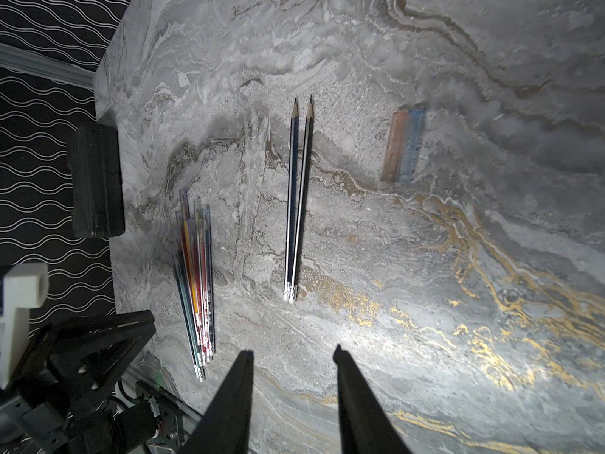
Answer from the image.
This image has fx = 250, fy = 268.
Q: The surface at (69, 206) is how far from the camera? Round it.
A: 26 inches.
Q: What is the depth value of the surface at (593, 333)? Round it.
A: 5 inches.
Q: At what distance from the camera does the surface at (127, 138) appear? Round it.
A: 21 inches.
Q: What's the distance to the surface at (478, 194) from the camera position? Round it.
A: 6 inches.
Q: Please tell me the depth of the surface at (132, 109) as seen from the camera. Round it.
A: 20 inches.
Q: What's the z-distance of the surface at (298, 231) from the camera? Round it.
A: 10 inches.
